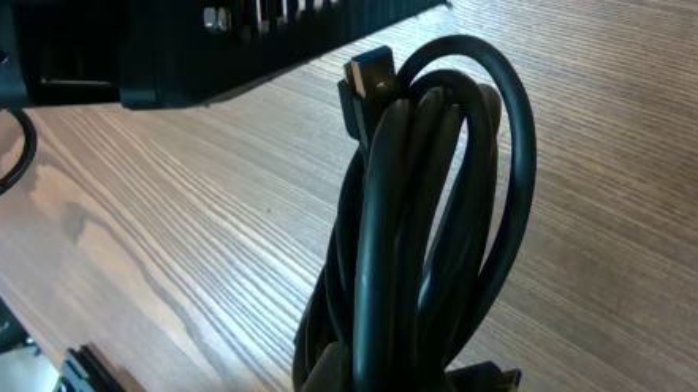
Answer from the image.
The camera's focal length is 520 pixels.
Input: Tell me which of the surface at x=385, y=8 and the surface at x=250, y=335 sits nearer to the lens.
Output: surface at x=385, y=8
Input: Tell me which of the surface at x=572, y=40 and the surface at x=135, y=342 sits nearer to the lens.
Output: surface at x=572, y=40
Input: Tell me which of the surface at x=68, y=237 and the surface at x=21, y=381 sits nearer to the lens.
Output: surface at x=68, y=237
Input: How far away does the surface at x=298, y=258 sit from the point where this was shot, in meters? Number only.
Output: 0.39
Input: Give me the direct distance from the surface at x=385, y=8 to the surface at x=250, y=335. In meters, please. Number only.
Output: 0.33
